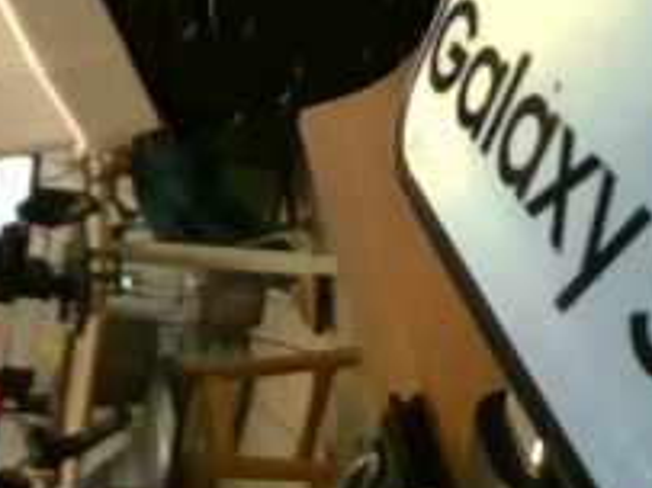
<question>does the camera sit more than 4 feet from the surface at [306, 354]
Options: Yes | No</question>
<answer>Yes</answer>
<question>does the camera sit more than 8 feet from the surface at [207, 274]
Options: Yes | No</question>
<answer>Yes</answer>
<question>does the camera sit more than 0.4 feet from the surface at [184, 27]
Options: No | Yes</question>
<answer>Yes</answer>
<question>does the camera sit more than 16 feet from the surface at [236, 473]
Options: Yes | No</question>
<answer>No</answer>
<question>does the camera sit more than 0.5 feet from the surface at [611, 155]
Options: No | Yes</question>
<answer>No</answer>
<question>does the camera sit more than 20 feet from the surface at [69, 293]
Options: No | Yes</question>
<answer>No</answer>
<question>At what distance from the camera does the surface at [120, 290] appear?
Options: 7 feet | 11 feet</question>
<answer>11 feet</answer>
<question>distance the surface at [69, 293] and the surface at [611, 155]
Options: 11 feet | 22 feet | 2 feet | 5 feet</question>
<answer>11 feet</answer>
